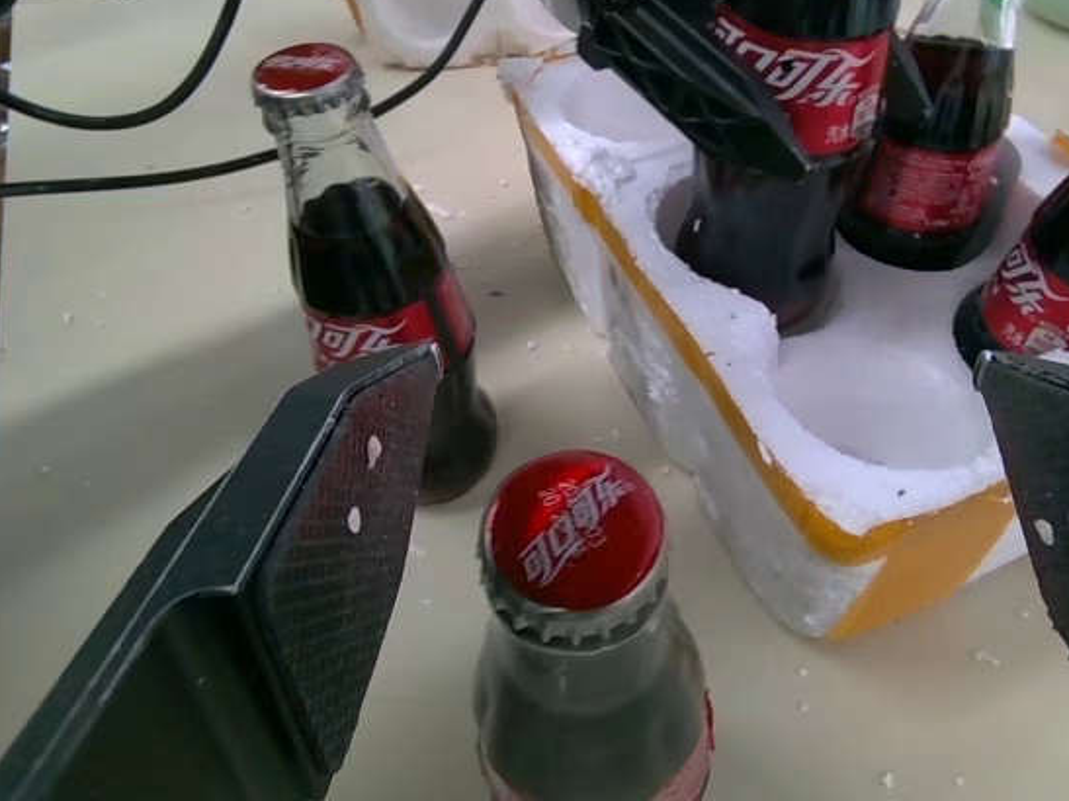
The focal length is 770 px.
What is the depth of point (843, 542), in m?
0.19
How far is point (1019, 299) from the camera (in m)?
0.25
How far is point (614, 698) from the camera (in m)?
0.13
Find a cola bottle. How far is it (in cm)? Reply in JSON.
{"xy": [374, 274], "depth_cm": 23.6}
